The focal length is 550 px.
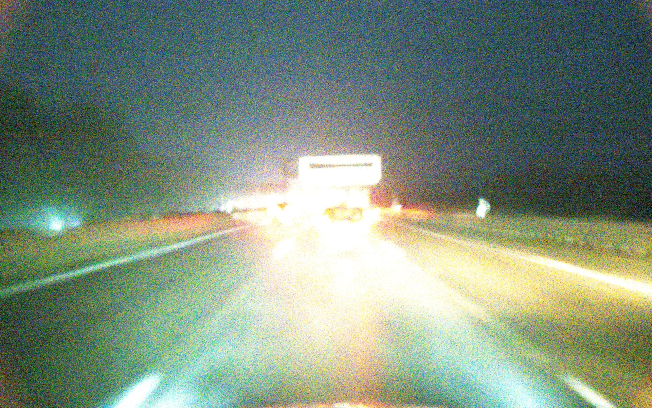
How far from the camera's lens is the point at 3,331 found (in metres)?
6.67

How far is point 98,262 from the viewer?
44.1 feet

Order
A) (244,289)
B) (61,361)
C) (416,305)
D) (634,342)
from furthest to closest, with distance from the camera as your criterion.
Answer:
1. (244,289)
2. (416,305)
3. (634,342)
4. (61,361)

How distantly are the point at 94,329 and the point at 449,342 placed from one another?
13.8 ft

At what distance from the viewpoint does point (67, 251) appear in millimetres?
14028

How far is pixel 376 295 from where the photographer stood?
29.9ft

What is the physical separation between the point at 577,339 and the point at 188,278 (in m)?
7.35

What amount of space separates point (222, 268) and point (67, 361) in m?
7.61

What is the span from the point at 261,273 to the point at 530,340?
6762mm

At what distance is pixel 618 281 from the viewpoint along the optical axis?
1167cm

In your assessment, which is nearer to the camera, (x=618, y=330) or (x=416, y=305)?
(x=618, y=330)

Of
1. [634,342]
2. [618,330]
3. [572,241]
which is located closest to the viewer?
[634,342]

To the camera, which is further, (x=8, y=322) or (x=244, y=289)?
(x=244, y=289)

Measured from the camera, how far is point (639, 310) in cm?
820

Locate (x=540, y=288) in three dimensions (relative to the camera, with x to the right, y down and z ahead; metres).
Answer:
(3.85, 1.54, 10.10)

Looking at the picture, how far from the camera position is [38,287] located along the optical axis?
1006cm

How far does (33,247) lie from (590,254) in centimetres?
1693

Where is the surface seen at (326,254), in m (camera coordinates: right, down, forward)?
(-0.13, 1.38, 14.95)

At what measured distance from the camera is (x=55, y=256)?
13383 millimetres

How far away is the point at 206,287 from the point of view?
10.1 metres

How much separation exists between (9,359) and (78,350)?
65 cm

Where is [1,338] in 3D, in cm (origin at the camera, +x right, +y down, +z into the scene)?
(-369, 146, 613)

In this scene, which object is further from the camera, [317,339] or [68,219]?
[68,219]
